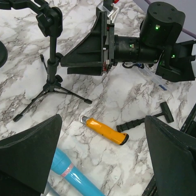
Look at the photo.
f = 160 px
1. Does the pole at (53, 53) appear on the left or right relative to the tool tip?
Left
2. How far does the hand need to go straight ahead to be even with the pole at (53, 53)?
15.5 cm
